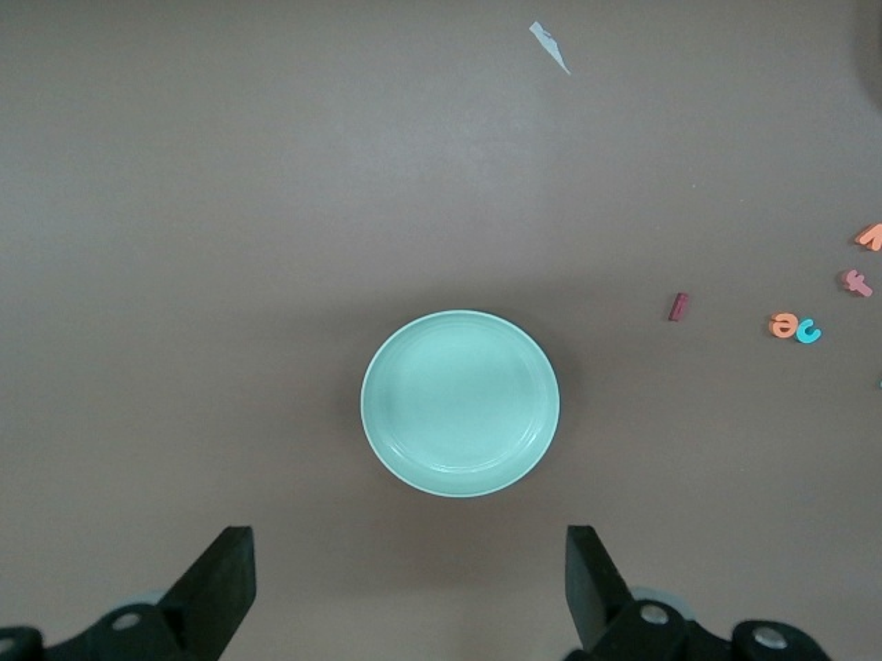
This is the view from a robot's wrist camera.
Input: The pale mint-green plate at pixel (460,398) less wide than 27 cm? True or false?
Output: true
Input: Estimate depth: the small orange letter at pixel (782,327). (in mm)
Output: 532
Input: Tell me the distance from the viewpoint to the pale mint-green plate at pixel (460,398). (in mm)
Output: 550
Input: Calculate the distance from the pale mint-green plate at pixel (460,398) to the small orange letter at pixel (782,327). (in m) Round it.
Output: 0.33
